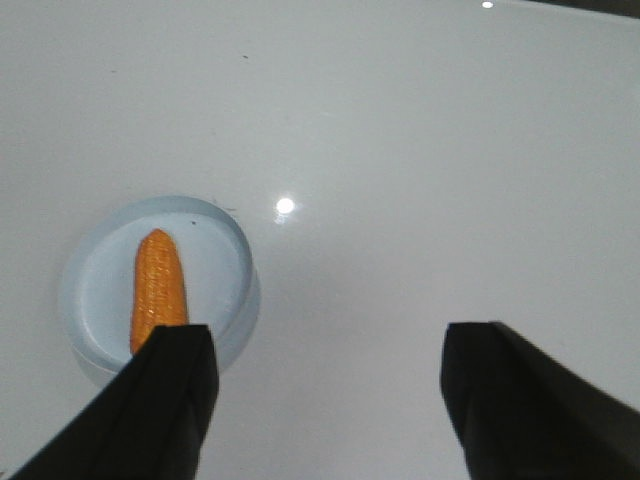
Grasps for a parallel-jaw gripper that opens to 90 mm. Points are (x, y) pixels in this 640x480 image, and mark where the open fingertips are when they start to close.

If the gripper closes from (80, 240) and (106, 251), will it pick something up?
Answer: Yes

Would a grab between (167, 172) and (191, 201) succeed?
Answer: No

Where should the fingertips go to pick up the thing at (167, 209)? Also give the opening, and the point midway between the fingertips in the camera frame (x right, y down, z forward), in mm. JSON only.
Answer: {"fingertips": [[113, 207], [137, 238]], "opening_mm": 47, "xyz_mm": [-198, -6, 511]}

